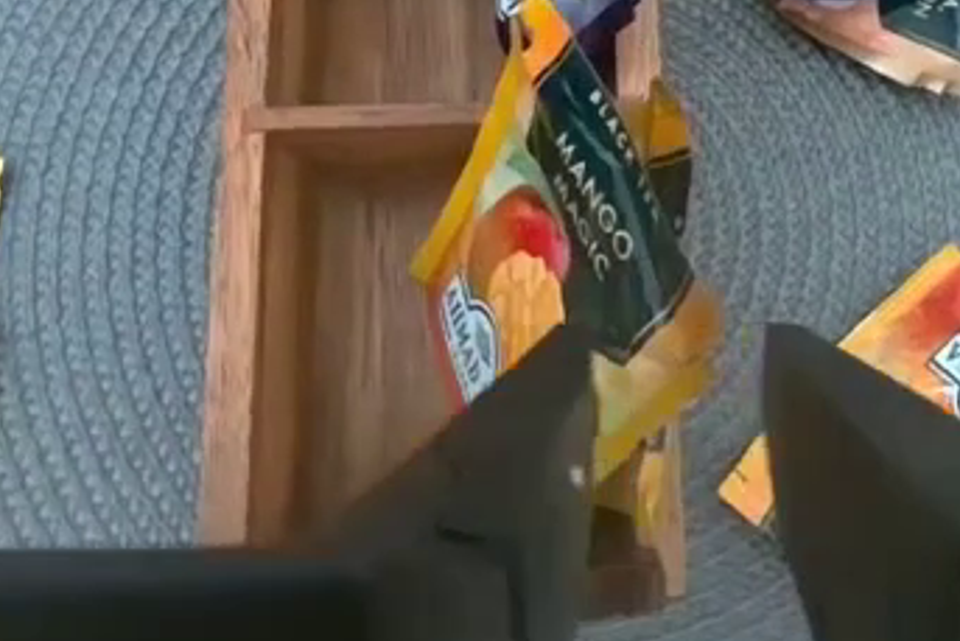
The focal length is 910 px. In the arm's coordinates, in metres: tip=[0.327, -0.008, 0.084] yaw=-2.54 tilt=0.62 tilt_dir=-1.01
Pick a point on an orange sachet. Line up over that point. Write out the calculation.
Orange sachet: at (566, 244)
Spot straight below the gripper: (681, 365)
Error right in the picture ≈ -0.015 m
Error up in the picture ≈ 0.019 m
Picture right, in the arm's axes = (cos(yaw), sin(yaw)) = (cos(-2.54), sin(-2.54)) = (-0.824, -0.566)
Picture up, in the arm's axes = (-sin(yaw), cos(yaw)) = (0.566, -0.824)
Move = error right × picture right + error up × picture up = -0.015 × (-0.824, -0.566) + 0.019 × (0.566, -0.824) = (0.023, -0.007) m
Goal = tip + move = (0.327, -0.008) + (0.023, -0.007) = (0.350, -0.015) m
Distance to move = √(0.023² + (-0.007)²) = 0.024 m
Lined up before moving (within 0.02 m)? 0.024 ≥ 0.02, so no
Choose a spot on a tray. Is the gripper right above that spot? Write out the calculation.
Tray: at (244, 174)
Spot straight below the gripper: (681, 365)
Error right in the picture ≈ -0.071 m
Error up in the picture ≈ 0.036 m
Picture right, in the arm's axes = (cos(yaw), sin(yaw)) = (cos(-2.54), sin(-2.54)) = (-0.824, -0.566)
Picture up, in the arm's axes = (-sin(yaw), cos(yaw)) = (0.566, -0.824)
Move = error right × picture right + error up × picture up = -0.071 × (-0.824, -0.566) + 0.036 × (0.566, -0.824) = (0.079, 0.011) m
Goal = tip + move = (0.327, -0.008) + (0.079, 0.011) = (0.406, 0.003) m
Distance to move = √(0.079² + 0.011²) = 0.080 m
Lined up (within 0.02 m)? 0.080 ≥ 0.02, so no
